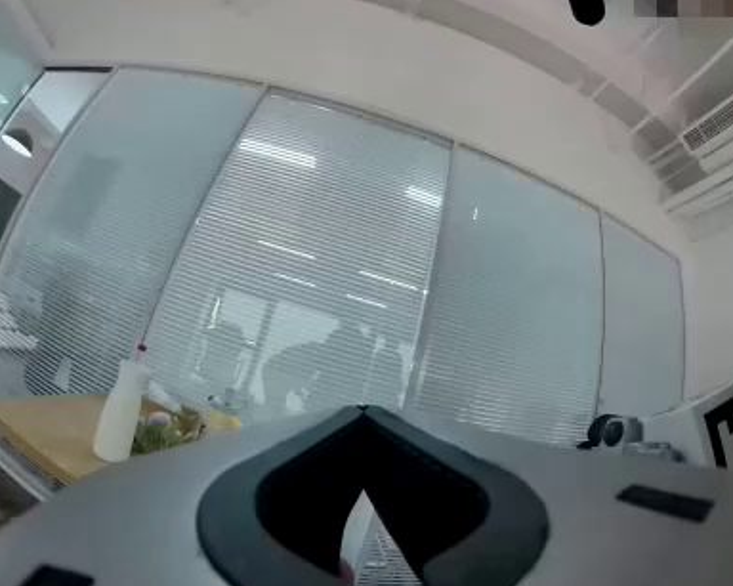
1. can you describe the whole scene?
it's a tilted, wide-angle view of a bright indoor room with a wall of glass panels and horizontal blinds, with lights and shapes showing in the glass. a wooden surface on the left holds a white bottle-like object and some flowers or greenery, and a few dark and silvery items sit off to the right. a big dark pointed frame, likely part of the gripper, fills the bottom middle.
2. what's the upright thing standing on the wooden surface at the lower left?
a white bottle or vase
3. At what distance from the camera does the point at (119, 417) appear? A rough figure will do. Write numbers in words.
Fifty-two centimetres
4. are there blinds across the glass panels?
yes, there are
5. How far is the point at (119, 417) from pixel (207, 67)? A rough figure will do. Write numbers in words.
One hundred seventy-seven centimetres
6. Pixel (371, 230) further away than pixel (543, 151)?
No
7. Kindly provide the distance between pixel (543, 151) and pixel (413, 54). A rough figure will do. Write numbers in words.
One hundred six centimetres
